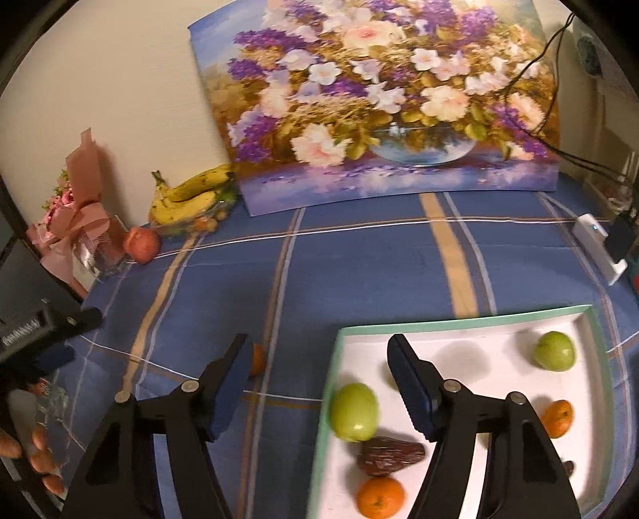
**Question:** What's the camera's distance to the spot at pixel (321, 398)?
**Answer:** The estimated depth of the spot at pixel (321, 398) from the camera is 0.203 m.

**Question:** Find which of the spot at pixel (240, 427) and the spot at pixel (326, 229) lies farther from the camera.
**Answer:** Between the spot at pixel (240, 427) and the spot at pixel (326, 229), the more distant from the lens is the spot at pixel (326, 229).

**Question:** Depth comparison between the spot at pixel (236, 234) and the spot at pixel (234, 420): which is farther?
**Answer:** Comparing the spot at pixel (236, 234) with the spot at pixel (234, 420), the object at greater depth is the spot at pixel (236, 234).

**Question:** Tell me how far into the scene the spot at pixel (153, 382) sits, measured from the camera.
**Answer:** Seen from the camera, the spot at pixel (153, 382) lies at a depth of 0.250 m.

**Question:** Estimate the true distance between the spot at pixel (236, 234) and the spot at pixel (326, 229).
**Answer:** The spot at pixel (236, 234) and the spot at pixel (326, 229) are 0.160 m apart.

